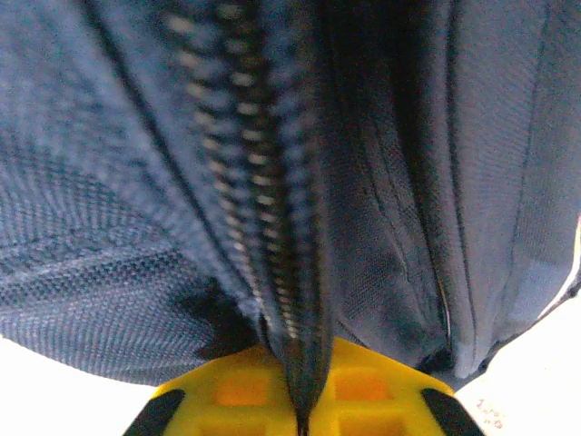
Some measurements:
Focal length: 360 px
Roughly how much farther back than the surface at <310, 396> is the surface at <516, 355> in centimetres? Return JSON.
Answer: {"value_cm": 52.8}
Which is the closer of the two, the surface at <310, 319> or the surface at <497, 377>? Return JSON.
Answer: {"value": "surface at <310, 319>"}
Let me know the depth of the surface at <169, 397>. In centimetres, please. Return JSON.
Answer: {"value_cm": 6.2}
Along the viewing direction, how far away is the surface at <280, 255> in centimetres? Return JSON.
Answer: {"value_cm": 5.8}
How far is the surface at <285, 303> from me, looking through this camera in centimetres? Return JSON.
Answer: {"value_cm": 6.3}
